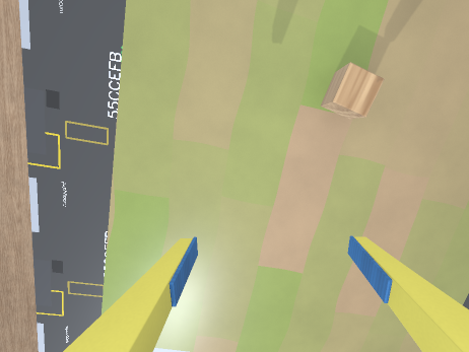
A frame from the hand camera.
[request] Is the gripper currently to the right of the block at x=352, y=91, so that it must move left?
A: Yes B: No
[reply] B
[request] From the fingertips, how far forward (along the gripper axis) is the block at x=352, y=91?
A: 1 inch B: 3 inches
[reply] B
[request] In the end effector frame, what up/down move lines me up with the block at x=352, y=91?
A: up 3 inches B: down 3 inches
[reply] A
[request] Fingertips to the point at x=263, y=86, what's the distance?
A: 5 inches B: 3 inches C: 16 inches D: 9 inches
[reply] A
[request] Please say distance from gripper finger tip until the point at x=130, y=235.
A: 12 inches B: 7 inches
[reply] B
